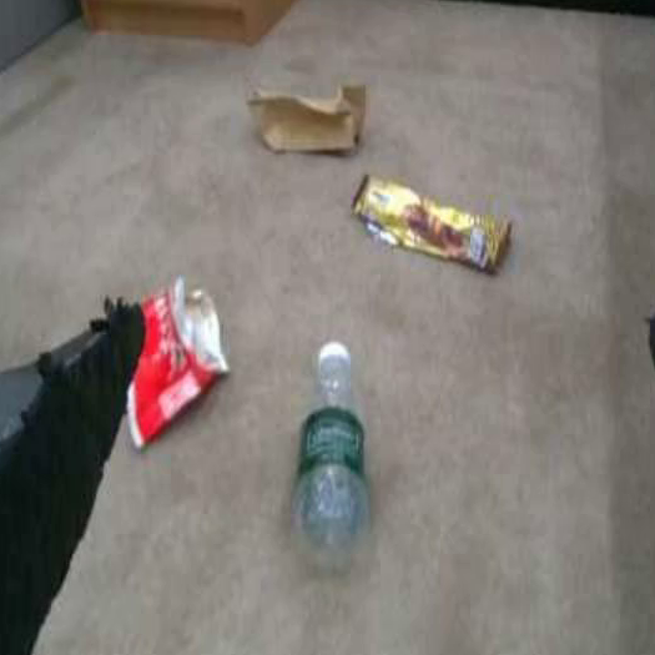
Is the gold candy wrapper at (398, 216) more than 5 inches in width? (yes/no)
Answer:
No.
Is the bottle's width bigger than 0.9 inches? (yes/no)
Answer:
Yes.
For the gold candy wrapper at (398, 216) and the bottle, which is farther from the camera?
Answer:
The gold candy wrapper.
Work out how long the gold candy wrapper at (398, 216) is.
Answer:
~8.0 inches.
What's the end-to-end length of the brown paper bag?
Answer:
~6.5 inches.
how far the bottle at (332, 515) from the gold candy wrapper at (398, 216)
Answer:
~15.7 inches.
